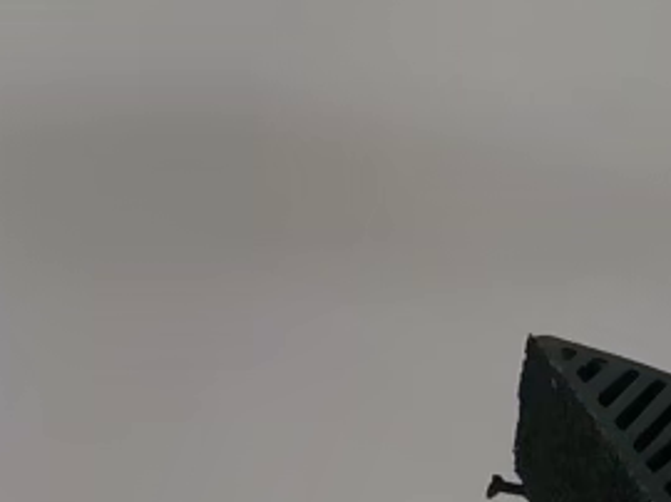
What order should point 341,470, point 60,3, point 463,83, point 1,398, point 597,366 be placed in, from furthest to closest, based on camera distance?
point 60,3 → point 463,83 → point 1,398 → point 341,470 → point 597,366

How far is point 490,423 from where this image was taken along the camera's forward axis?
0.879 ft

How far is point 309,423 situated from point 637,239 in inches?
4.16

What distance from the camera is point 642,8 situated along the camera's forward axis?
1.030 ft

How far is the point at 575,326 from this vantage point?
27.6 cm

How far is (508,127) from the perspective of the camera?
30.4 cm

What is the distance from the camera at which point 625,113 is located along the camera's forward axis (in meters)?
0.301

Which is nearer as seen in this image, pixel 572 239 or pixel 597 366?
pixel 597 366

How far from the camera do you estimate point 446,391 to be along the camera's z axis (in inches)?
10.74

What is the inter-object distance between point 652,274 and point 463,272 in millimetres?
52

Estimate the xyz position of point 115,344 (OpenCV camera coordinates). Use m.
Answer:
(-0.067, 0.028, 0.291)

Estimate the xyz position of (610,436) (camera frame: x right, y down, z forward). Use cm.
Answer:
(2.7, 1.8, 9.6)

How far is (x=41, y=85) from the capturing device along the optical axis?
33.3cm

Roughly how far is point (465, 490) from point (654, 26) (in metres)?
0.152

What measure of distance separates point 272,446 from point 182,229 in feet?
0.247

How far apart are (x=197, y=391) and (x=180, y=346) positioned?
0.015m

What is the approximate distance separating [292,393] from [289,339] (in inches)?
0.65

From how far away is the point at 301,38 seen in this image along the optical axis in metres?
0.326

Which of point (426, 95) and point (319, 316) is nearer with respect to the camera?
point (319, 316)

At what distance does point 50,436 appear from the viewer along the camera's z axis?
0.282 metres

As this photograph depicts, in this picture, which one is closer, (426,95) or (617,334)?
(617,334)

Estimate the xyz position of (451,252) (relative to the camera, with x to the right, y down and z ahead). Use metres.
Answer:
(0.033, 0.001, 0.290)

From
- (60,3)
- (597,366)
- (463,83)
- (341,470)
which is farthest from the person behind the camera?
(60,3)
